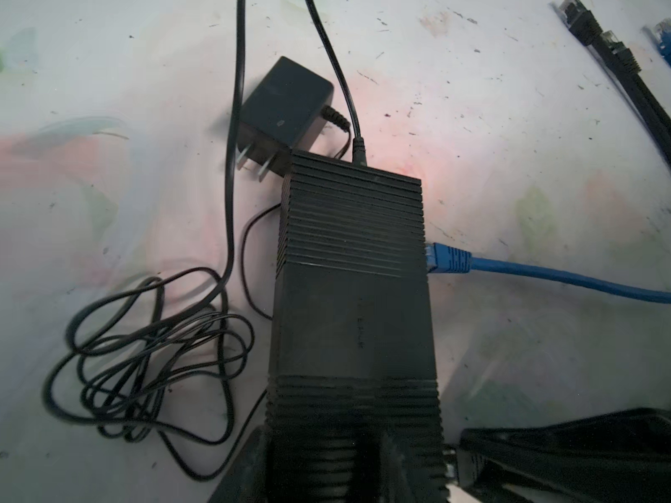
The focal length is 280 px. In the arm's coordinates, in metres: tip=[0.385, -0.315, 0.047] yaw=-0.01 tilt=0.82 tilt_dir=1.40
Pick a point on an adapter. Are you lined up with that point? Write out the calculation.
Adapter: at (282, 121)
Going straight down, the gripper lands at: (319, 438)
Gap right in the picture ≈ -0.017 m
Gap up in the picture ≈ 0.133 m
Picture right, in the arm's axes = (cos(yaw), sin(yaw)) = (cos(-0.01), sin(-0.01)) = (1.000, -0.010)
Picture up, in the arm's axes = (-sin(yaw), cos(yaw)) = (0.010, 1.000)
Move = gap right × picture right + gap up × picture up = -0.017 × (1.000, -0.010) + 0.133 × (0.010, 1.000) = (-0.016, 0.133) m
New position = tip + move = (0.385, -0.315) + (-0.016, 0.133) = (0.369, -0.182) m
Distance to move = √((-0.016)² + 0.133²) = 0.134 m
Lined up (within 0.02 m)? 0.134 ≥ 0.02, so no
